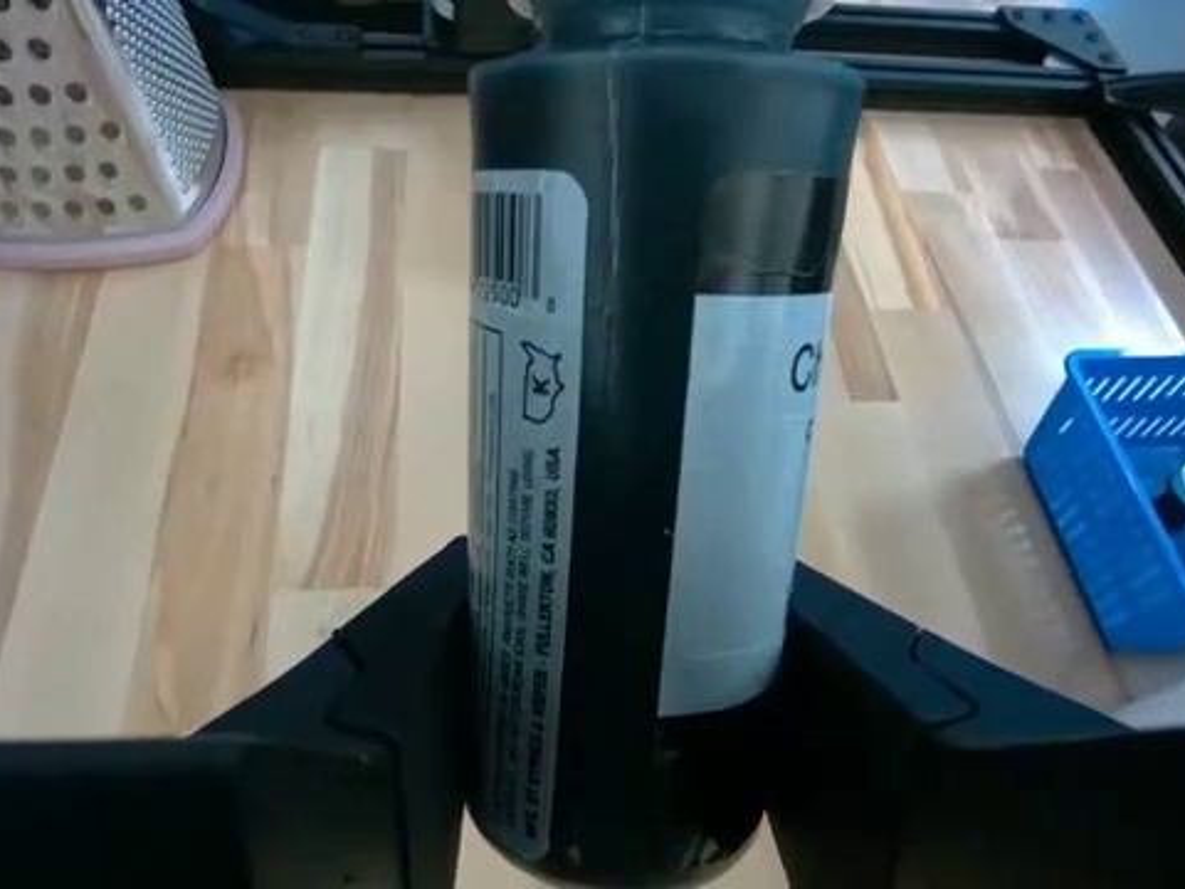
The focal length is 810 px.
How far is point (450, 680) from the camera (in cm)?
7.8
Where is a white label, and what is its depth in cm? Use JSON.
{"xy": [756, 349], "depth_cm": 6.3}
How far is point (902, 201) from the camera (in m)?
0.426
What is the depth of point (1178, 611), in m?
0.260
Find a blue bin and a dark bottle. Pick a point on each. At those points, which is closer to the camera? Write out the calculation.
Blue bin: pixel (1146, 411), depth ≈ 32.8 cm
Dark bottle: pixel (662, 132), depth ≈ 5.8 cm
Comparison: 5.8 < 32.8
Closer to the camera: dark bottle
